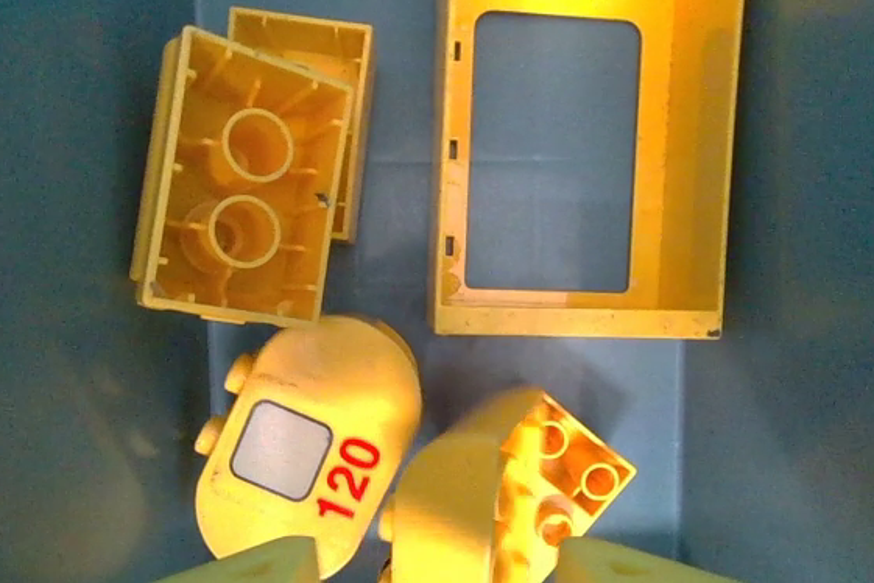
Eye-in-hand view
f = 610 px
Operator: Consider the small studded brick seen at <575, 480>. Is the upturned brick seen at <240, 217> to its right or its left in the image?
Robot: left
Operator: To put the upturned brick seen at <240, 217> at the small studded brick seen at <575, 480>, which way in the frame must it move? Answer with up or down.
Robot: down
